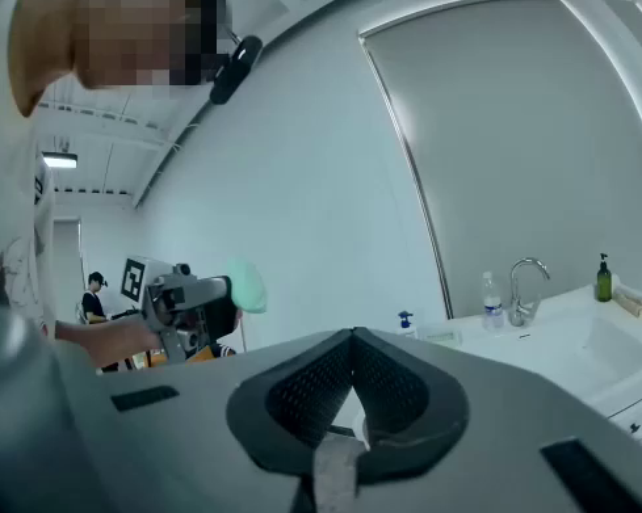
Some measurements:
Okay, how far behind the spot at pixel x=227, y=324 does the spot at pixel x=361, y=270 sit?

24.0 inches.

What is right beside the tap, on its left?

a clear plastic bottle

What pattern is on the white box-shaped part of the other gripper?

a black and white square marker

Depth estimate for the tap at pixel x=516, y=315, please.

19.4 inches.

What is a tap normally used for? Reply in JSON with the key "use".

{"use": "running water for washing"}

Is the spot at pixel x=292, y=105 farther from the camera than the spot at pixel x=427, y=272? True or false?

True.

